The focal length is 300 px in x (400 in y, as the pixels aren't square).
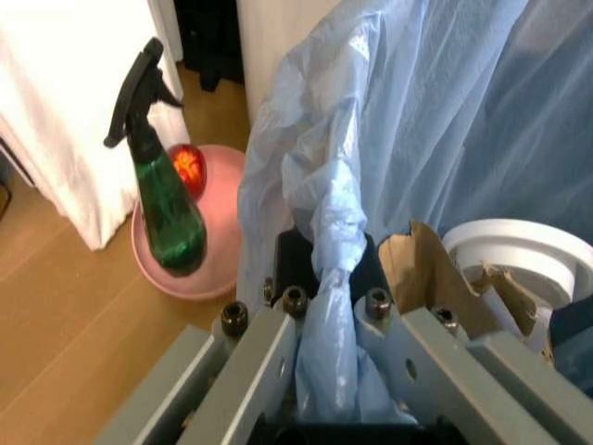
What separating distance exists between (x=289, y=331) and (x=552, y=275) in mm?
185

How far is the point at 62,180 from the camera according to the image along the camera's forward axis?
1.206 ft

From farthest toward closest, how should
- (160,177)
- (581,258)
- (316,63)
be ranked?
1. (160,177)
2. (581,258)
3. (316,63)

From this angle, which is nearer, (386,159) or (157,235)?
(386,159)

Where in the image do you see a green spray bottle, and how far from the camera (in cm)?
(166, 203), 36.4 cm

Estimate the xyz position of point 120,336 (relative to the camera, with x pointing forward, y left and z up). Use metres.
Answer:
(0.401, 0.233, -0.114)

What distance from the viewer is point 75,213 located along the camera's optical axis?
395mm

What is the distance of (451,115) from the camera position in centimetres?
19.0

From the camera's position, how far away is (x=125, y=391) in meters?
0.374

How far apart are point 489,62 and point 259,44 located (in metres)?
0.289

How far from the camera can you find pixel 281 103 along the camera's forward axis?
0.135 m

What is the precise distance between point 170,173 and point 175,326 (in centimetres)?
16.1

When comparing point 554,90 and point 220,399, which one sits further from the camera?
point 554,90

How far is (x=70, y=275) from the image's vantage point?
435 mm

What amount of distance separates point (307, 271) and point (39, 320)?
0.466m

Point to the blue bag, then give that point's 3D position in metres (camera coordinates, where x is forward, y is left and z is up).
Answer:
(326,307), at (0.087, -0.009, -0.018)

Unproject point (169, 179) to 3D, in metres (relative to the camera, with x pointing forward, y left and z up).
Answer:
(0.355, 0.148, 0.040)

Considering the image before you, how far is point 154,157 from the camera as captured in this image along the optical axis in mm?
327

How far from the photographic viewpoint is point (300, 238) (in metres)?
0.125
